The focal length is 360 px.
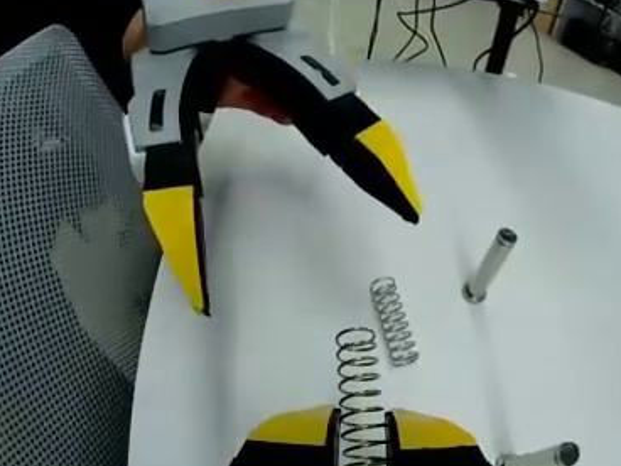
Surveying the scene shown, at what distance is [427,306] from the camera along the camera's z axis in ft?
0.680

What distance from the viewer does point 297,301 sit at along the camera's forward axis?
0.213m

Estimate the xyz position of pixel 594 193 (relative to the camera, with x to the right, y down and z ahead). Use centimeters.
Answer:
(28.7, -4.7, 28.0)

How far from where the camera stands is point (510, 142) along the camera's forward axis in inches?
12.90

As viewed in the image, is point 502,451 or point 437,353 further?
point 437,353

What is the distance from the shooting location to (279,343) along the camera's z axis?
0.195 metres

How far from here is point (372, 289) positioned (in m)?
0.211

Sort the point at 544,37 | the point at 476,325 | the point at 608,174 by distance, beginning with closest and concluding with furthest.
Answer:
the point at 476,325, the point at 608,174, the point at 544,37

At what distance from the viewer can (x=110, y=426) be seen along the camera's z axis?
176 millimetres

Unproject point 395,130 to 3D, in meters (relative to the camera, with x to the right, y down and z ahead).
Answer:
(0.081, -0.101, 0.333)

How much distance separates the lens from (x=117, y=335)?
20.9 cm

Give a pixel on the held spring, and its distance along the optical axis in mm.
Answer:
(358,387), 176 mm

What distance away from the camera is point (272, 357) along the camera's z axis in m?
0.190

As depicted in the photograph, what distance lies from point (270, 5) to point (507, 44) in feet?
1.872

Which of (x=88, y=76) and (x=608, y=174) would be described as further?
(x=608, y=174)

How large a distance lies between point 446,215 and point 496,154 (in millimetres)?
116

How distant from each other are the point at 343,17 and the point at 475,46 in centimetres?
127.3

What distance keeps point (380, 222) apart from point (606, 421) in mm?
213
